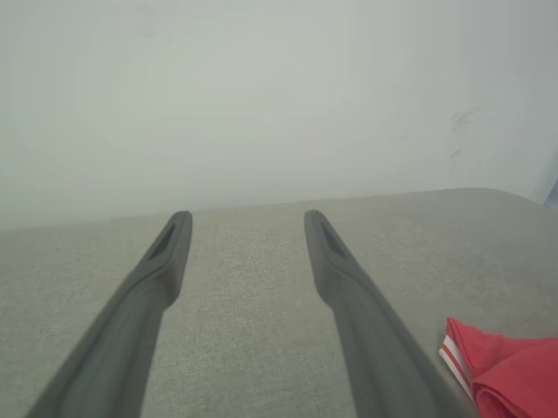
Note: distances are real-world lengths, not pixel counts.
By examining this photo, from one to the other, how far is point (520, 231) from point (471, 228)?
7.7cm

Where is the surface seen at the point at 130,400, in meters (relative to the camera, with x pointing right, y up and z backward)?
(-0.030, -0.039, -0.055)

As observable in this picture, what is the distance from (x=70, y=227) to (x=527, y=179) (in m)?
1.198

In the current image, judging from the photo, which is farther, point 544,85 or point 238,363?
point 544,85

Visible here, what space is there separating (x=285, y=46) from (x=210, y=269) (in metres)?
0.424

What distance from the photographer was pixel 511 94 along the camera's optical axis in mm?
726

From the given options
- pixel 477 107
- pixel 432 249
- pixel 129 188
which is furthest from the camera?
pixel 477 107

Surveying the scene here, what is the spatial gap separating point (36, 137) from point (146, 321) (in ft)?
1.852

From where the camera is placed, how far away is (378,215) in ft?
1.476

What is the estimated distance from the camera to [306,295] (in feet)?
0.939

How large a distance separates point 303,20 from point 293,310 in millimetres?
490

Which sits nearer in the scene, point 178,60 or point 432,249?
point 432,249

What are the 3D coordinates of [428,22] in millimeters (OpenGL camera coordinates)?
(302, 377, -571)

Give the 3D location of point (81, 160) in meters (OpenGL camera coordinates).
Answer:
(-0.361, 0.089, -0.490)

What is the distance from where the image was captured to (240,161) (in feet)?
1.928

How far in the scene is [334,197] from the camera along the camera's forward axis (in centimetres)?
70.9

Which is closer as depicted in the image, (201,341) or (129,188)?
(201,341)

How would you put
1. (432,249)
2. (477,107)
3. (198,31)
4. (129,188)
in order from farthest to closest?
1. (477,107)
2. (129,188)
3. (198,31)
4. (432,249)

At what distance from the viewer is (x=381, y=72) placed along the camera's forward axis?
1.935 ft

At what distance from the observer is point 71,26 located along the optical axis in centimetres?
39.3

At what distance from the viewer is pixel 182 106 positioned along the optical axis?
0.501 m

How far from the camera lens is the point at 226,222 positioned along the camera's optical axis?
15.82 inches

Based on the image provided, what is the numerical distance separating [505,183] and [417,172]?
35.6cm
